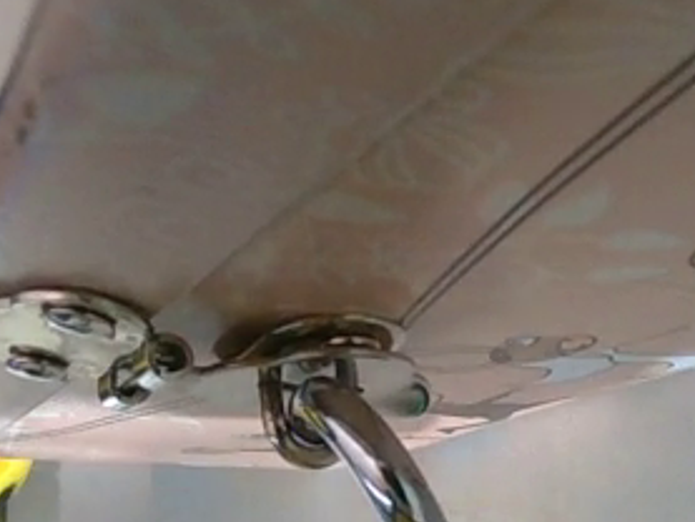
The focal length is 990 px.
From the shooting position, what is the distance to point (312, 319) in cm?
8.7

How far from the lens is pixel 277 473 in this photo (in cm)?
22.3

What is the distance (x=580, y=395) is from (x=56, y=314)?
7.7 centimetres

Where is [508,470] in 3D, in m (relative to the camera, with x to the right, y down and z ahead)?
(0.025, 0.032, 0.147)

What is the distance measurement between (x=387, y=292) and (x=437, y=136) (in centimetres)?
2.7

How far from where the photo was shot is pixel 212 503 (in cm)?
25.6

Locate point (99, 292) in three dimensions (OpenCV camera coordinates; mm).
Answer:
(-19, 3, 76)

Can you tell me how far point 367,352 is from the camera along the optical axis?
90mm

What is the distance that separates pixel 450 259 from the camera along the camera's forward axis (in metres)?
0.075

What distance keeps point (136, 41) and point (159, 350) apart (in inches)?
1.70

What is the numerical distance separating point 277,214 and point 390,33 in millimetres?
21

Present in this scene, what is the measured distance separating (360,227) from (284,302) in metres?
0.017

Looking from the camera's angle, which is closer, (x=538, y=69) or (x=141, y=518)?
(x=538, y=69)

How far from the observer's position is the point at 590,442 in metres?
0.131

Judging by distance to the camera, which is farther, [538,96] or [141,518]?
[141,518]

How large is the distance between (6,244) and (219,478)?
0.644 ft

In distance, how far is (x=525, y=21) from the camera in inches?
1.78

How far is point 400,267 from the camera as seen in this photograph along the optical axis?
0.076m

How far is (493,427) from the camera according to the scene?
0.151 m

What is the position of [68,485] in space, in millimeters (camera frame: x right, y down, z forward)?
(-114, 93, 406)
